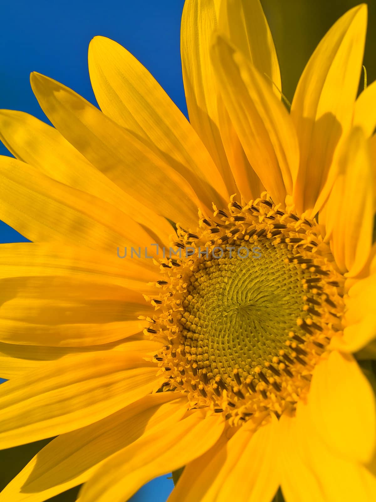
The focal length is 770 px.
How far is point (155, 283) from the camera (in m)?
0.286
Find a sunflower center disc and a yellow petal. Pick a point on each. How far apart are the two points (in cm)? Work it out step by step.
Sunflower center disc: pixel (245, 311), depth ≈ 25.7 cm
Yellow petal: pixel (327, 102), depth ≈ 22.7 cm
Difference in the image plane ≈ 6.7 cm
Depth difference = 25.7 - 22.7 = 3.0 cm
Straight-line distance = √(difference in the image plane² + depth difference²) = √(6.7² + 3.0²) = 7.3 cm
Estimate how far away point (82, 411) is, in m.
0.256
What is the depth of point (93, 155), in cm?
26.4
